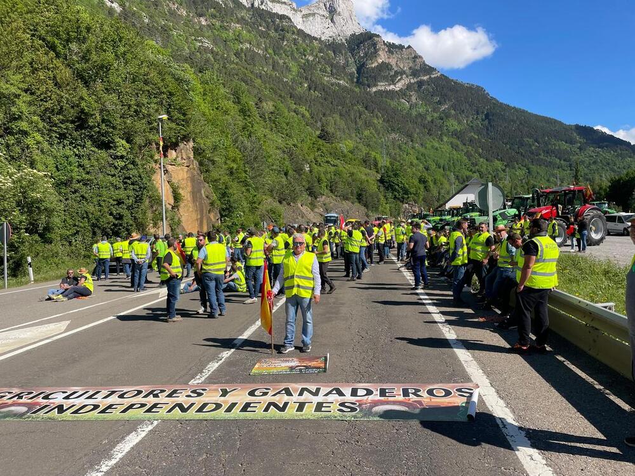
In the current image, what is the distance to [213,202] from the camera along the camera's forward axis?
4528 cm

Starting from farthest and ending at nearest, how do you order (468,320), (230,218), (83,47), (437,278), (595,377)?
(230,218) > (83,47) > (437,278) > (468,320) > (595,377)

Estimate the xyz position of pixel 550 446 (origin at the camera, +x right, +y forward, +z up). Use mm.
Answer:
(1989, 4105, -1778)

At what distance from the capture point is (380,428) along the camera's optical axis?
450 cm

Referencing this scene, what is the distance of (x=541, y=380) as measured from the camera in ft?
19.0

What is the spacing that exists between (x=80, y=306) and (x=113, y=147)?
22316mm

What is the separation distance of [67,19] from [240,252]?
26.1 meters

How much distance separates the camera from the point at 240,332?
348 inches

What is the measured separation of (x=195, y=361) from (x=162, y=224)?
29.4 m

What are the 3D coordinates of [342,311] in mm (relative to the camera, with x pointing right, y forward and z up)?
(555, 10664, -1638)

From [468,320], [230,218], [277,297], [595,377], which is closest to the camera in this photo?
[595,377]

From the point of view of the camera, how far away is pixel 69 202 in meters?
28.5

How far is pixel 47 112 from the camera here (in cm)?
2958

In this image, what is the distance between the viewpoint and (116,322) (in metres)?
10.4

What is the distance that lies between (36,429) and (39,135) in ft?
90.6

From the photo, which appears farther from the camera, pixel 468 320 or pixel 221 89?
pixel 221 89

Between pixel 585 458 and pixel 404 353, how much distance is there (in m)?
3.24

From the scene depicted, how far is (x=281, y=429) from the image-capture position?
450 cm

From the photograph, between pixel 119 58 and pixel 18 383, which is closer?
pixel 18 383

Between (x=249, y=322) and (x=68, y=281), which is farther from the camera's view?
(x=68, y=281)

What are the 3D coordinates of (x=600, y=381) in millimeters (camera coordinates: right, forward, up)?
(3333, 5676, -1694)

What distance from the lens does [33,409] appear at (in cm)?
519

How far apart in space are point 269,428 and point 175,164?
3810 cm
